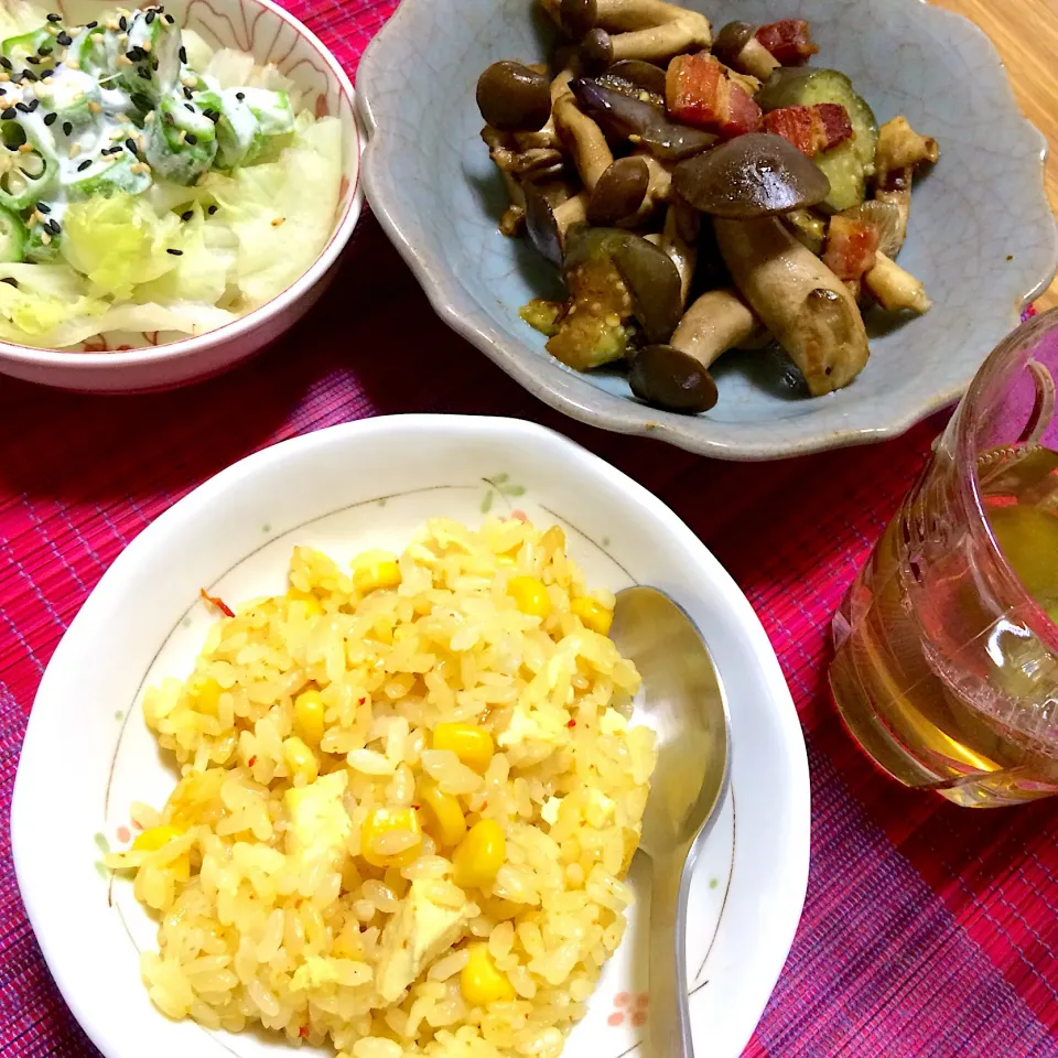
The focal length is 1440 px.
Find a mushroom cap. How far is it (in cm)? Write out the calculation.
Pixel: (751, 177)
Edge pixels: (673, 180), (826, 176)
Span in pixels = sqrt((826 - 673)^2 + (180 - 176)^2) = 153 px
Physical span ≈ 2.8 cm
Depth = focal length * physical span / span in pixels = 1440 * 2.8 / 153 = 26.4 cm
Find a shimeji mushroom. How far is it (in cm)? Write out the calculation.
Pixel: (797, 301)
Edge pixels: (718, 217), (854, 376)
Span in pixels = sqrt((854 - 718)^2 + (376 - 217)^2) = 209 px
Physical span ≈ 4.0 cm
Depth = focal length * physical span / span in pixels = 1440 * 4.0 / 209 = 27.6 cm
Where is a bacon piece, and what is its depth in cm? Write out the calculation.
Pixel: (709, 97)
Edge pixels: (668, 69), (755, 128)
Span in pixels = sqrt((755 - 668)^2 + (128 - 69)^2) = 105 px
Physical span ≈ 2.1 cm
Depth = focal length * physical span / span in pixels = 1440 * 2.1 / 105 = 28.8 cm
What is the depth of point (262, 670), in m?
0.24
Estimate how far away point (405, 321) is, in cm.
29.0
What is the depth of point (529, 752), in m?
0.23
